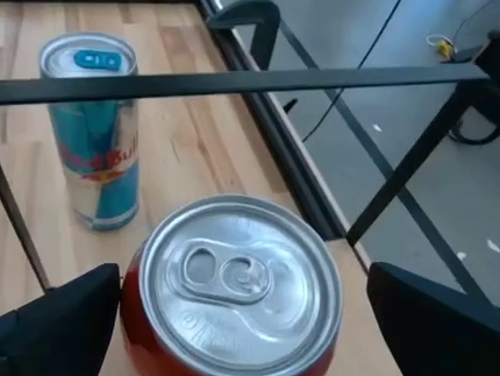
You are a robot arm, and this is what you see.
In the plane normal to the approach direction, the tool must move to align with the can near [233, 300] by 0.6 centimetres left and 0.1 centimetres down.
